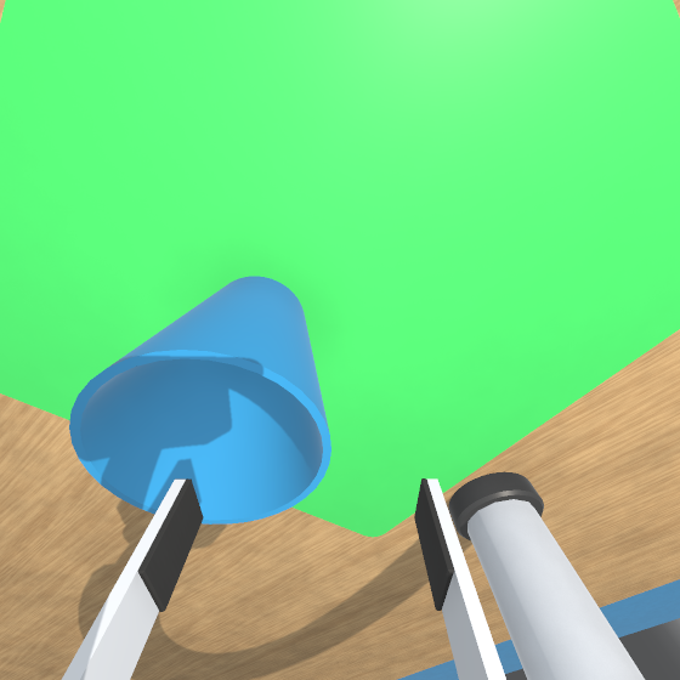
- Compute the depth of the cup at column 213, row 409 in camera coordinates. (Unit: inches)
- About 6 in
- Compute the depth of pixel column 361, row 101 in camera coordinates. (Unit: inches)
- About 6 in
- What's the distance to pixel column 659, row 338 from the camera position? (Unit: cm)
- About 23 cm
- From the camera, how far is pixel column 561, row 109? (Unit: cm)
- About 15 cm
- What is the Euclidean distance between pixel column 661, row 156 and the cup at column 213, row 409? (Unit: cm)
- About 28 cm
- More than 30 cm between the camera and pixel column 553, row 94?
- No
